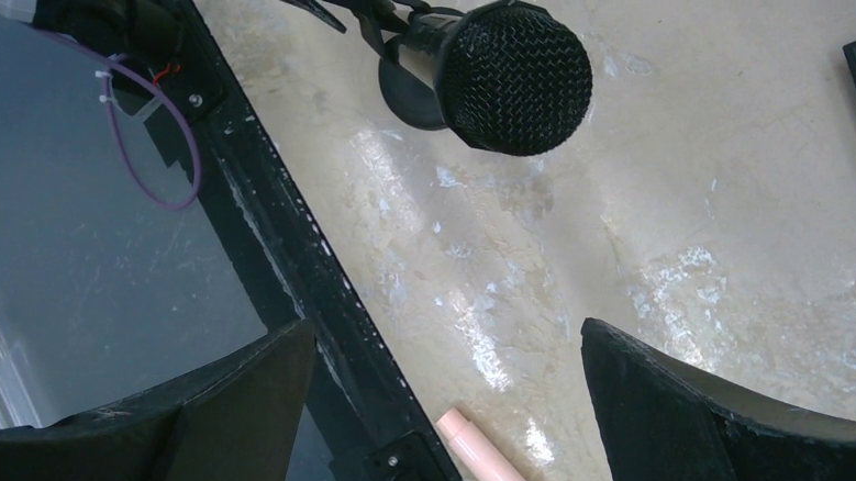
Query: What's the sideways correction so the jaws line up with the pink tube?
A) left by 44 mm B) right by 44 mm
Result: B
Query: In gripper-forward terms, how far away is the microphone from the tips?
A) 62 mm B) 36 mm
Result: A
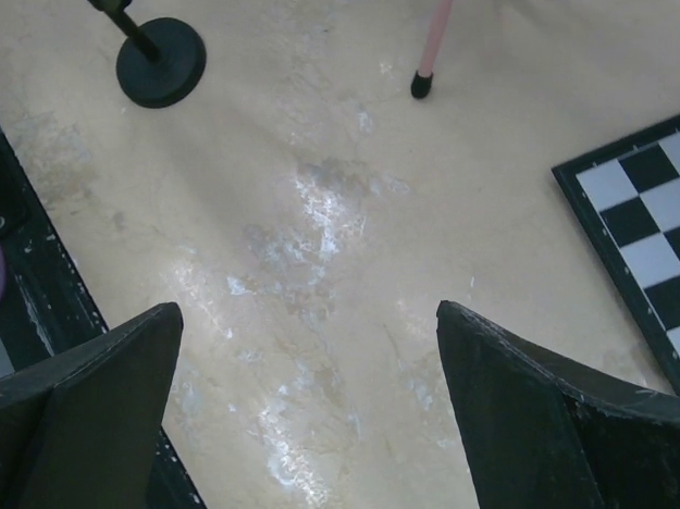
Query: What's the sideways correction so the jaws line up with the black-and-white chessboard at pixel column 665, row 188?
A) left by 298 mm B) right by 298 mm
Result: B
Query: In gripper-forward terms, how far away is the black-and-white chessboard at pixel column 665, row 188 from the tips?
A) 118 mm B) 223 mm
Result: B
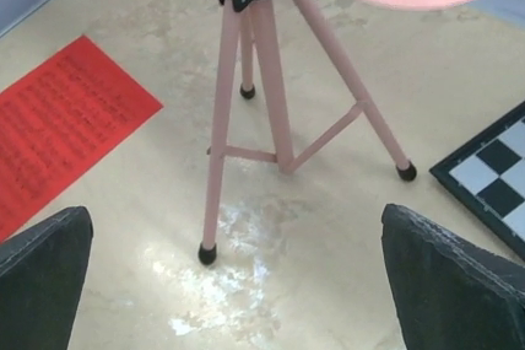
Query: What's the sideways correction so the jaws line up with the pink leg at pixel column 229, row 17? Roughly is fine.
Result: Left by 3 mm.
Query: In gripper-forward terms, how far away is the pink leg at pixel column 229, row 17 from the tips?
A) 88 mm B) 52 mm C) 150 mm D) 255 mm
Result: D
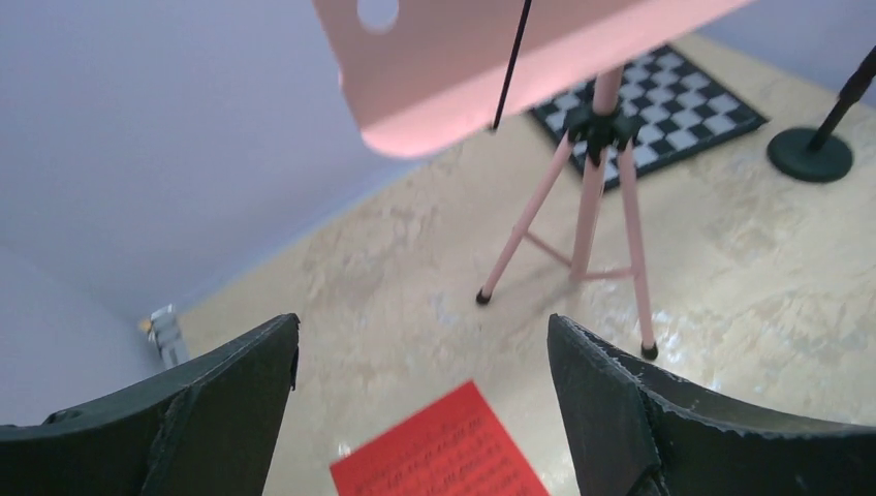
Query: What's the sideways correction so the jaws line up with the pink leg at pixel column 564, row 150?
A) left by 119 mm B) right by 119 mm
Result: B
Query: In gripper-forward terms, how far away is the pink leg at pixel column 564, row 150 from the tips?
A) 524 mm B) 262 mm
Result: B
